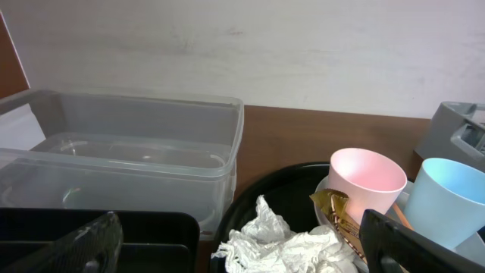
**Tell me the sideways distance I'd have to cover to line up with the brownish scrap located at [333, 208].
1. right 9 cm 2. left 9 cm**
1

**How much does the wrist need to advance for the fingertips to be even with the crumpled napkins located at [280, 243]?
1. 10 cm 2. 19 cm**
1

**The crumpled napkins located at [280, 243], relative to the gripper: left side or right side?
1. right 2. left**
1

**How much further along its pointing direction must the tool tip go to reach the level of the brownish scrap located at [333, 208]?
1. 31 cm 2. 20 cm 3. 8 cm 4. 12 cm**
4

**Is the flat black tray located at [152, 228] positioned to the left or right of the gripper in this frame?
1. right 2. left**
2

**Operator check: the blue cup located at [447, 198] left or right of TCP?
1. right 2. left**
1

**How far should the hand move laterally to line up with the pink cup located at [365, 178]?
1. left 16 cm 2. right 16 cm**
2

**hmm, the round black tray located at [273, 190]... left of my hand or right?
1. right 2. left**
1

